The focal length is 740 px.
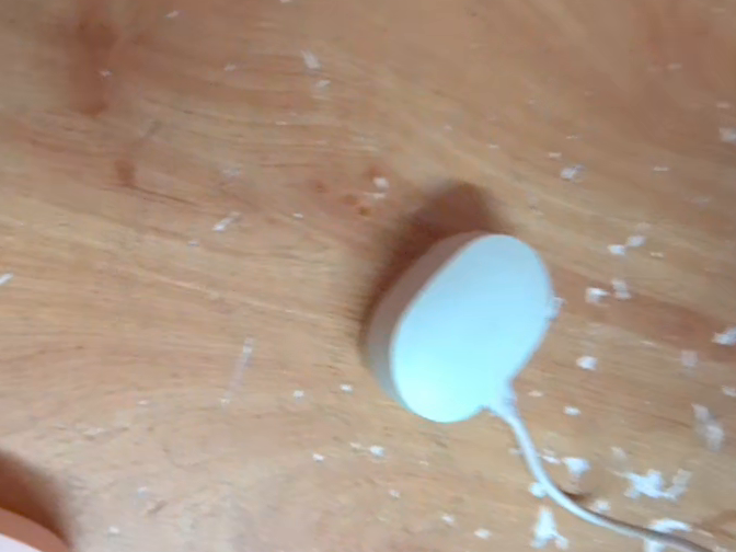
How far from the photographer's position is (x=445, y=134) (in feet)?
0.823

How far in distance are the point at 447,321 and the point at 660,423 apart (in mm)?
119

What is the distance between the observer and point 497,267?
233mm

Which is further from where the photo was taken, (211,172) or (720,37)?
(720,37)

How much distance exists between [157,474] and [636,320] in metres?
0.181

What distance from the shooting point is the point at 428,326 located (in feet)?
0.734

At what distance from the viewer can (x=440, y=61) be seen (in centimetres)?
24.8

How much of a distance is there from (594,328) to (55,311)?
188 mm

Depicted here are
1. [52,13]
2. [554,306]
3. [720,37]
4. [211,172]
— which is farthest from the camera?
[720,37]

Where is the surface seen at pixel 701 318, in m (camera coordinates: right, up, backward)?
(0.120, -0.015, -0.307)

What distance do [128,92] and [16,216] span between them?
46 mm

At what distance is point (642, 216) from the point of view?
29.1cm

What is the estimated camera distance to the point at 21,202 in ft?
0.624

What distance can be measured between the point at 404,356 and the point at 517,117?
0.299 feet

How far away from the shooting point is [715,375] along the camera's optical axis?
312 mm

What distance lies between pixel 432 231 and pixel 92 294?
11.2 centimetres

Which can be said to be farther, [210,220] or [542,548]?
[542,548]

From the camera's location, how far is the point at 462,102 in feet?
0.831

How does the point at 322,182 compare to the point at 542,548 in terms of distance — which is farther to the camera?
the point at 542,548

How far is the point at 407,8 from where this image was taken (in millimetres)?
241

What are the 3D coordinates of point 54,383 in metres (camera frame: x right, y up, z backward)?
(-0.090, -0.029, -0.198)

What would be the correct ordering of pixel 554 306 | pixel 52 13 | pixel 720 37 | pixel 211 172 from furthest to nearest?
pixel 720 37 > pixel 554 306 > pixel 211 172 > pixel 52 13

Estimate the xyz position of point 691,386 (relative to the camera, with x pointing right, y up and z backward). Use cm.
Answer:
(11.7, -3.9, -30.7)
